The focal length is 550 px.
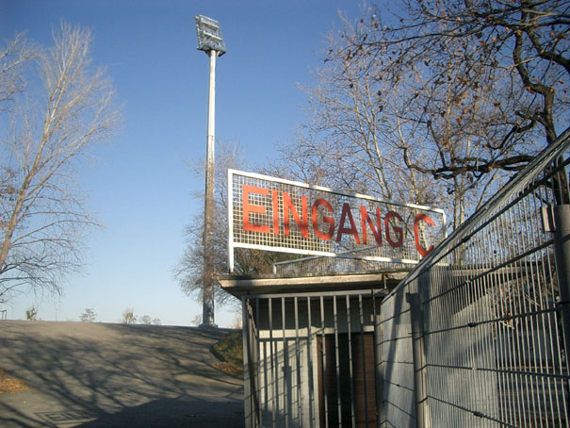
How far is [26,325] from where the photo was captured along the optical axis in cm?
2942

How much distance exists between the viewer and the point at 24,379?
1877 centimetres

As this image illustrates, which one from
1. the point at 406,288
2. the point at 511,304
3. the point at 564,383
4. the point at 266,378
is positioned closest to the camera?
the point at 564,383

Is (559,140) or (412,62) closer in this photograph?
(559,140)

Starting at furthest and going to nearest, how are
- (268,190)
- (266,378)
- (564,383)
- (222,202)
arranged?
1. (222,202)
2. (268,190)
3. (266,378)
4. (564,383)

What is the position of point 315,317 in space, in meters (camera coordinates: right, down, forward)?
(0.49, 1.69, 9.03)

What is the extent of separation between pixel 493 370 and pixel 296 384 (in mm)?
6616

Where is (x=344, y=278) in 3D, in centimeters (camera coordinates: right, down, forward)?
(84, 91, 776)

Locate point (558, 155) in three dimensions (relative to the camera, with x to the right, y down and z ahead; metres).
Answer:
(0.90, -0.19, 1.81)

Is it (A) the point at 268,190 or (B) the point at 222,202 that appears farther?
(B) the point at 222,202

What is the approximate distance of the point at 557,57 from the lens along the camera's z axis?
919 cm

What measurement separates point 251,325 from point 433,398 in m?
4.79

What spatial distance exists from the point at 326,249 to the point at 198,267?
23.5 metres

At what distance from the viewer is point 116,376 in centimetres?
2033

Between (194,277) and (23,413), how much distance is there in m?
19.5

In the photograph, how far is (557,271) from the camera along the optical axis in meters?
1.66

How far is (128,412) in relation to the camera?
14.0 m

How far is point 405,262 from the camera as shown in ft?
34.8

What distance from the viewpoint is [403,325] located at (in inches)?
159

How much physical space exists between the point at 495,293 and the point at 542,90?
9.06 m

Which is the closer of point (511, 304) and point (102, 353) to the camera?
point (511, 304)

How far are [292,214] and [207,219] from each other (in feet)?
64.9

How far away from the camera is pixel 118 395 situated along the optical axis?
17234 mm
